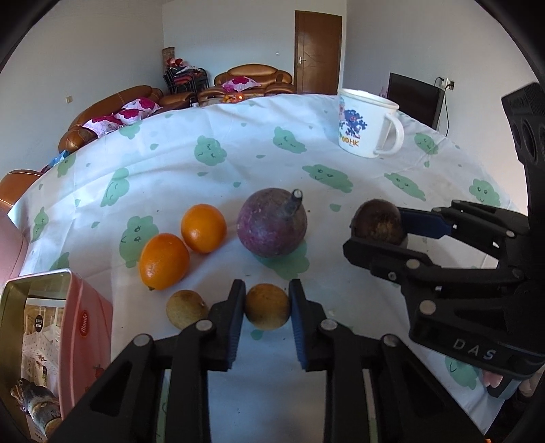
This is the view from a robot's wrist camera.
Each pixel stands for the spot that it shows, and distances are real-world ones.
1. Say how far the point at <220, 127> is from the point at <349, 233>. Reply in plain English.
They're about 24.5 cm apart.
2. Say how far the point at <361, 375> is from the point at <229, 259>. Reply in plain English.
They're about 12.6 cm apart.
3. Say how far the point at <330, 88> is from the point at <306, 116>. Reply in plain English.
They're about 413.8 cm apart.
4. Depth order question: does the point at <229, 259> come after the point at <361, 375> going away from the camera? (Y/N)
Y
5. Camera-to-point at <220, 127> range? Reply in plain English.
28.6 cm from the camera.
6. Can you tell how far the point at <269, 69> is from the camera? Reply in plain English.
Its depth is about 277.8 cm.
7. Which has more distance from the camera: the point at <306, 116> or the point at <349, 233>? Reply in plain English.
the point at <306, 116>
